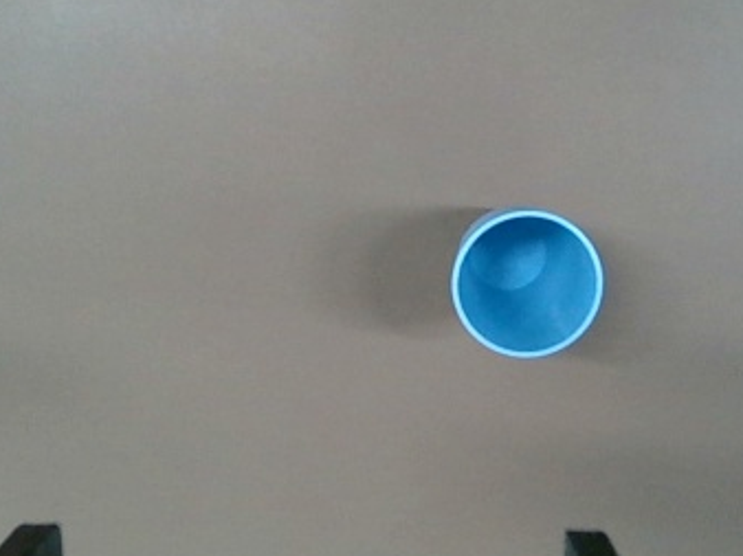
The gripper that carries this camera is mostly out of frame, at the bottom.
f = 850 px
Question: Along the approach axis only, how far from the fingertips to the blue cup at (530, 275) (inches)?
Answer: 15.1 inches.

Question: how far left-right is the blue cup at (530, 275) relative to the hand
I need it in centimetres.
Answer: About 11.3 centimetres right, I think.

